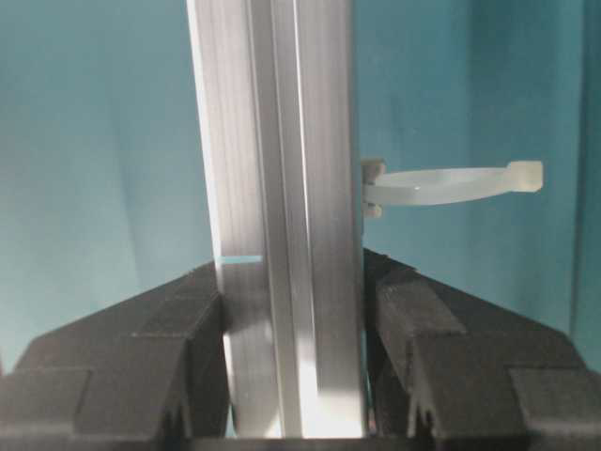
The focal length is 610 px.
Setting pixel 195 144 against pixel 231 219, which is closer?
pixel 231 219

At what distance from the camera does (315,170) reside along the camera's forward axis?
11.0cm

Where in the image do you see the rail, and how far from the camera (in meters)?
(277,188), 0.112 meters

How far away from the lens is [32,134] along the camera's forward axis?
1.400 feet

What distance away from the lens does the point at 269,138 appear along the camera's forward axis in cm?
11.0

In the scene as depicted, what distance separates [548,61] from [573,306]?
17.6 cm

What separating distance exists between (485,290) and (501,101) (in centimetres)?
13.6

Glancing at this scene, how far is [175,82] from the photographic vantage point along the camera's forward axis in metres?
0.41

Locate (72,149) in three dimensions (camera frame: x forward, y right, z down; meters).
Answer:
(0.429, -0.157, -0.059)

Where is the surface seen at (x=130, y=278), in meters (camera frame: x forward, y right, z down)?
(0.460, -0.126, 0.033)

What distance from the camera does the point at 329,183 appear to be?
0.11 m

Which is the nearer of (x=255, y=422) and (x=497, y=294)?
(x=255, y=422)

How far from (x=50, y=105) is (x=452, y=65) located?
0.27 metres

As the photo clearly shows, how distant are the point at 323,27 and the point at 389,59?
310 mm

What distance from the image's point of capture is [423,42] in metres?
0.39

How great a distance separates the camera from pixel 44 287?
18.39 inches

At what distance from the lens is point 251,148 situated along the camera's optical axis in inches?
4.33
